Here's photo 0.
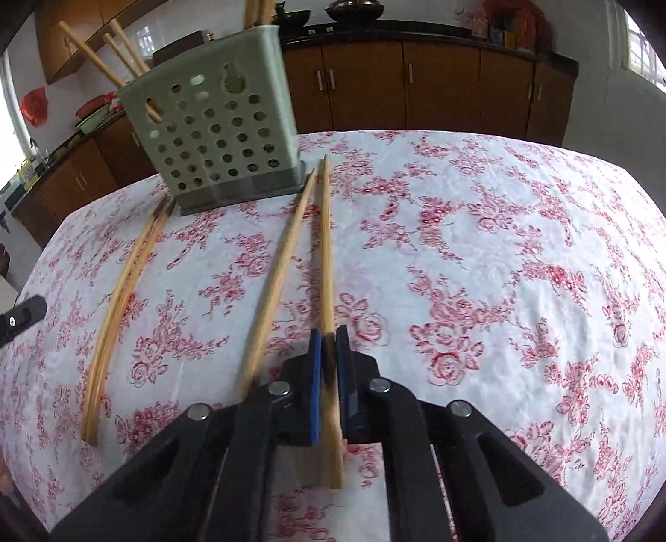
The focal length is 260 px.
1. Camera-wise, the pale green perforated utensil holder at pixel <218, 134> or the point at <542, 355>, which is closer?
the point at <542, 355>
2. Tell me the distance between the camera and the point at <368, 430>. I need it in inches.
about 2.4 inches
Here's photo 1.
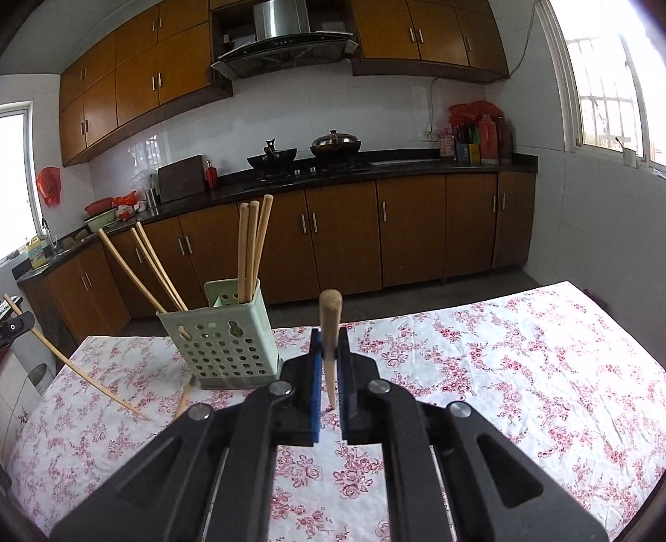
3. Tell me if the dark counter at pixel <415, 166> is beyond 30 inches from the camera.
yes
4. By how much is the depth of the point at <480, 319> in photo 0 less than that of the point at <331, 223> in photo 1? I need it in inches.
49.9 inches
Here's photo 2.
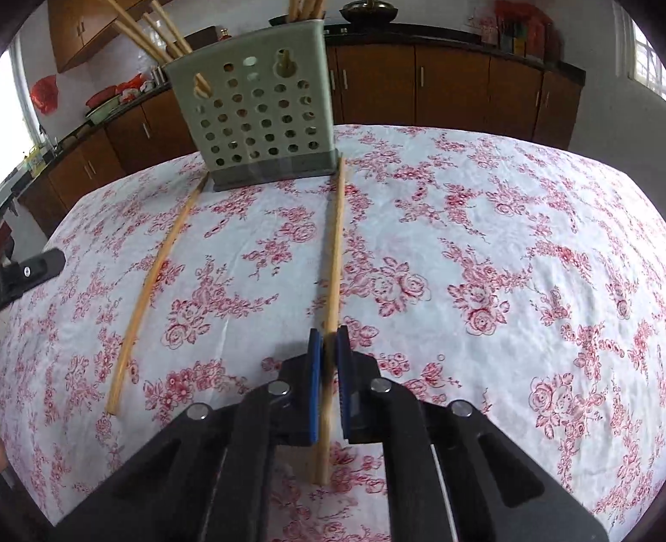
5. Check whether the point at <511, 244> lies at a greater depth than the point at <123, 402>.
yes
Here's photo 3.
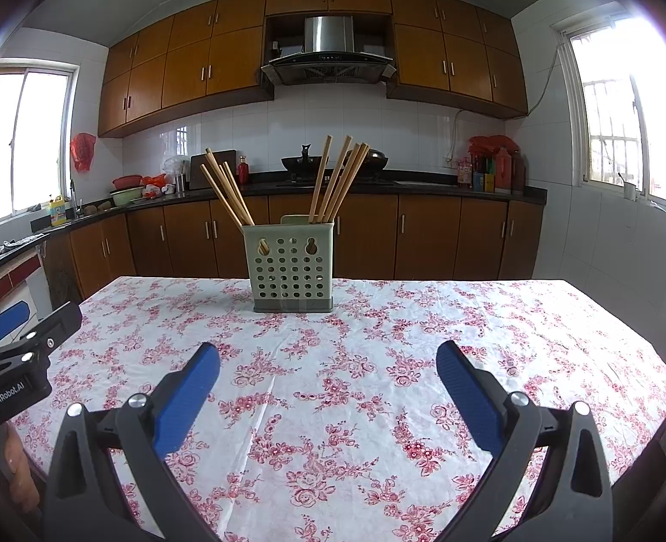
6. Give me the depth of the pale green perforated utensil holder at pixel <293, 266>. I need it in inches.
about 15.0 inches
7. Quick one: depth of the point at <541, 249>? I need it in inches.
about 58.6 inches
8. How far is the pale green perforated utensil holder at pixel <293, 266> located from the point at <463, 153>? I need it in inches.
about 81.8 inches
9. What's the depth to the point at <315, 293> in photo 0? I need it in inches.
about 5.9 inches
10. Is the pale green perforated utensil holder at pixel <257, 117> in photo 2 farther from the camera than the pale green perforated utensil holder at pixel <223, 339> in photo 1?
no
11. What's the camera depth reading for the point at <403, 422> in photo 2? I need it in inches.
about 2.4 inches
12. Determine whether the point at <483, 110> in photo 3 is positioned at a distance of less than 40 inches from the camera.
no
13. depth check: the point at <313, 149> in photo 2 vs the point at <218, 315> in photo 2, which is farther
the point at <313, 149> in photo 2
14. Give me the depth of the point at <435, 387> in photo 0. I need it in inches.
about 4.2 inches
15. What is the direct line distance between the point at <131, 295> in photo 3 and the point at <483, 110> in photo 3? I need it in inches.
about 95.8 inches
